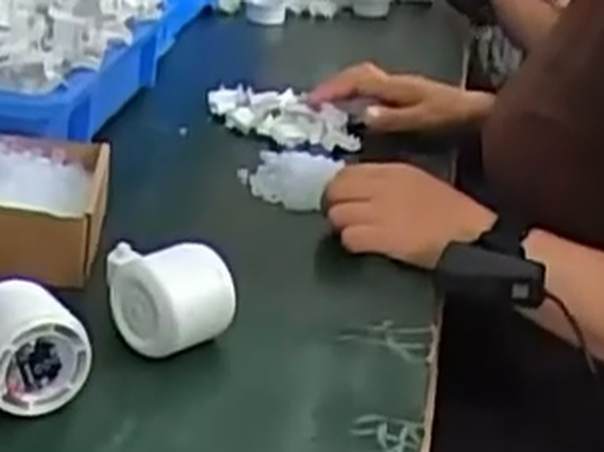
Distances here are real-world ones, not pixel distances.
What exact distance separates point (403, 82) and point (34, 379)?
64.8 centimetres

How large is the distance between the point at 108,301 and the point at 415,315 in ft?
0.658

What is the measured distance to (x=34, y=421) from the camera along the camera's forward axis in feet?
1.961

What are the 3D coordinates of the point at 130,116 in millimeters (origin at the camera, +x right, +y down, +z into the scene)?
(-164, -105, 1091)

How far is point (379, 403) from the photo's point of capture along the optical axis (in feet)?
2.093

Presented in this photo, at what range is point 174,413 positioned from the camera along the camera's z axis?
0.620m

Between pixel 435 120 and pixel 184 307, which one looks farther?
pixel 435 120

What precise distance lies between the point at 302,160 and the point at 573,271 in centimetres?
30.0

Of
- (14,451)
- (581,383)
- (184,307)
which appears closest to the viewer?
(14,451)

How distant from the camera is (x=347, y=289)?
800mm

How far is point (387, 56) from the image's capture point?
6.713ft

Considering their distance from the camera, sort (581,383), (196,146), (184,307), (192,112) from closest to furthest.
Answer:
1. (184,307)
2. (581,383)
3. (196,146)
4. (192,112)

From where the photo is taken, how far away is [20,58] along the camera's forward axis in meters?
0.865

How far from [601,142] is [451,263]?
153 millimetres

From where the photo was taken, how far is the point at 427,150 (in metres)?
1.150

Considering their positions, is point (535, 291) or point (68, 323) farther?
point (535, 291)

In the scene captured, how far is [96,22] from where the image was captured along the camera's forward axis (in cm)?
92.7

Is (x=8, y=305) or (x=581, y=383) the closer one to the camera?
(x=8, y=305)

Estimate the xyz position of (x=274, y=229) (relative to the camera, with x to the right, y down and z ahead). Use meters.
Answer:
(-0.023, 0.003, 0.951)

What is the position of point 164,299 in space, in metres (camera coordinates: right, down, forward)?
(-0.079, 0.043, 0.658)

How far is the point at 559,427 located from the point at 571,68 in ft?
0.899

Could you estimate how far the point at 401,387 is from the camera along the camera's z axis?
66.1 cm

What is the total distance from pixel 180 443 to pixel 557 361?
396 millimetres
